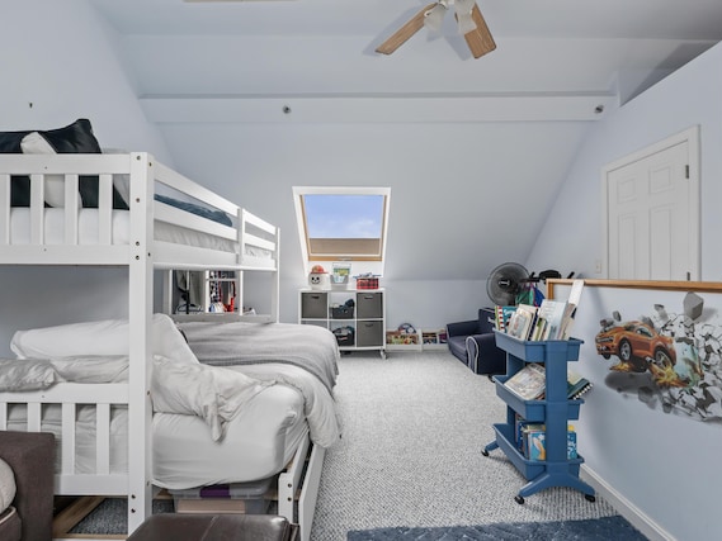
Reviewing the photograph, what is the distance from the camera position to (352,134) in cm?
366

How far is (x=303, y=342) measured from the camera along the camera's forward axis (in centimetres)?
222

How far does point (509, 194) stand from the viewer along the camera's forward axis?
4.19 m

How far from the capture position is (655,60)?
9.82 feet

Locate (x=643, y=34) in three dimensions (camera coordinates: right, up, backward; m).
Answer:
(2.22, 1.85, -2.80)

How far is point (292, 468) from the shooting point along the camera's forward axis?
132cm

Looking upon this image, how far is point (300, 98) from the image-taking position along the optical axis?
333 centimetres

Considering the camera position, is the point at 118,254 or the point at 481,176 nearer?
the point at 118,254

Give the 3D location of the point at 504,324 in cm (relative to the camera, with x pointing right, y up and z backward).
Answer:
(85, -32, -210)

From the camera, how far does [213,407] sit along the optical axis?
122 cm

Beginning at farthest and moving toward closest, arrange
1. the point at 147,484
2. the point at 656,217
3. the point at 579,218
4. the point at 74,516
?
the point at 579,218 > the point at 656,217 > the point at 74,516 > the point at 147,484

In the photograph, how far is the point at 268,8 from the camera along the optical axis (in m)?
2.55

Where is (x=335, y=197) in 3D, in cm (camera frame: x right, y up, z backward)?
(-34, 98, -476)

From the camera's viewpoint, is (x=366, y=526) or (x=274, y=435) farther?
(x=366, y=526)

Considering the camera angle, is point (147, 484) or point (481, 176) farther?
point (481, 176)

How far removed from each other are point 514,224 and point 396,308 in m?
1.96

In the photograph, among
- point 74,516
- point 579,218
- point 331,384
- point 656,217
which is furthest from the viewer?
point 579,218

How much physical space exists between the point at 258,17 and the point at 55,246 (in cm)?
231

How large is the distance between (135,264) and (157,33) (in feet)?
8.71

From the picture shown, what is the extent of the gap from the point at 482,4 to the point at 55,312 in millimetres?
3543

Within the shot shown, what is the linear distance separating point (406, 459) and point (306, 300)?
2.97 m

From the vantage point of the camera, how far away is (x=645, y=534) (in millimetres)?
1464

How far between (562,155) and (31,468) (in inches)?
178
